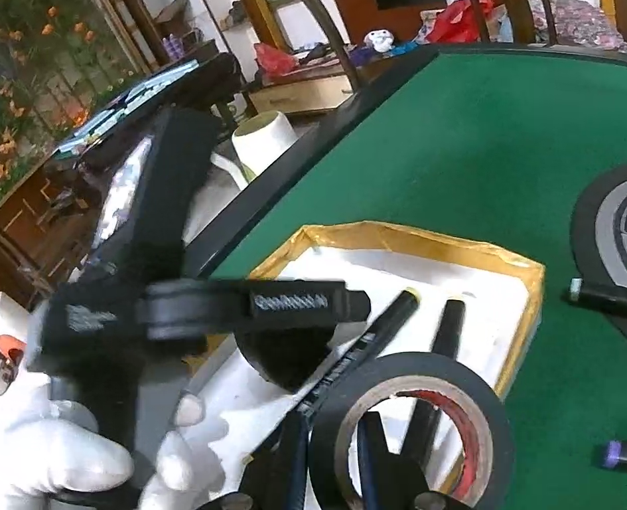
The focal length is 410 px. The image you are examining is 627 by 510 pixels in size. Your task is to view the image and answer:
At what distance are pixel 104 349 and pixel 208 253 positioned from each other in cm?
27.5

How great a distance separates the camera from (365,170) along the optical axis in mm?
414

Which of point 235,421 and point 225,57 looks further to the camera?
point 225,57

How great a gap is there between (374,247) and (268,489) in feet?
0.713

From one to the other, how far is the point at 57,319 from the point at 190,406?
0.077 meters

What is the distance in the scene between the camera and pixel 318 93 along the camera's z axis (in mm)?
2322

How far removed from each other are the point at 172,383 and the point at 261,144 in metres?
1.682

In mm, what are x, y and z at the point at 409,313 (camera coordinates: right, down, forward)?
(60, 36, 249)

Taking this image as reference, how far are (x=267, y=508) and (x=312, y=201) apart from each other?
349 millimetres

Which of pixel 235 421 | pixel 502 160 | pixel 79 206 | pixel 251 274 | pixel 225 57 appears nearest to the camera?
pixel 235 421

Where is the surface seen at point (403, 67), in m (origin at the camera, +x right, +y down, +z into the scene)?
(0.144, -0.318, 0.621)

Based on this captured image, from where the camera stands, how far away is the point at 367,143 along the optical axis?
17.97 inches

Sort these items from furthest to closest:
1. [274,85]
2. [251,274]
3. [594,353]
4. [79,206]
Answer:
[274,85] → [79,206] → [251,274] → [594,353]

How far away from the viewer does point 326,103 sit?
2.348 meters

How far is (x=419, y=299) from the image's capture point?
25.3 centimetres

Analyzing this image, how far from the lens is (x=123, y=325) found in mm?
128

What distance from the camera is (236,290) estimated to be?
14.9cm

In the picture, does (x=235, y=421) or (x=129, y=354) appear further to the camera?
(x=235, y=421)

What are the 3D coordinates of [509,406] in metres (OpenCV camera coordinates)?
(0.105, 0.078, 0.188)

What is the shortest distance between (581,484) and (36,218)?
9.751 feet

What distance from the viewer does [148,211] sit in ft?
0.497

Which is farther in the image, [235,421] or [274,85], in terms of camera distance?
[274,85]

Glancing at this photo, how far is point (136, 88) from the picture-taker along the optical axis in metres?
1.977
